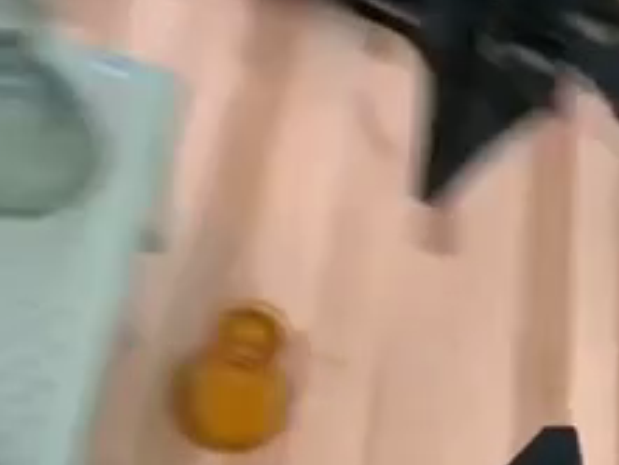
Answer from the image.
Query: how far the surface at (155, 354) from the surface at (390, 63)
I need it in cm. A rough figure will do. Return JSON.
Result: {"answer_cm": 30}
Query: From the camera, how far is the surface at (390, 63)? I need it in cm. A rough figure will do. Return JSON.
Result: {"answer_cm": 72}
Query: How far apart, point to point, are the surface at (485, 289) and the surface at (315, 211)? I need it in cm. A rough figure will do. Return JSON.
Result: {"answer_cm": 13}
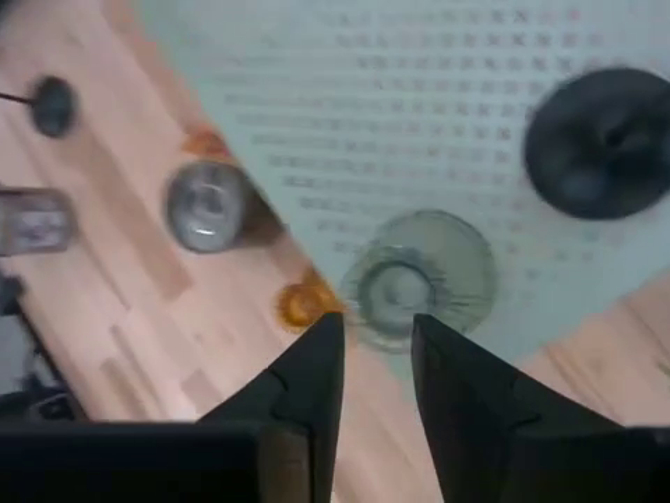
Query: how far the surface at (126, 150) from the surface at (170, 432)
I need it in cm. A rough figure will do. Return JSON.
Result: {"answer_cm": 52}
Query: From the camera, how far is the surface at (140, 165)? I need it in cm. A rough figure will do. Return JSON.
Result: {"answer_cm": 49}
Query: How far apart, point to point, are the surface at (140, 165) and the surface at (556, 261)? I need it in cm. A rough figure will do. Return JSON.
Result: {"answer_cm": 43}
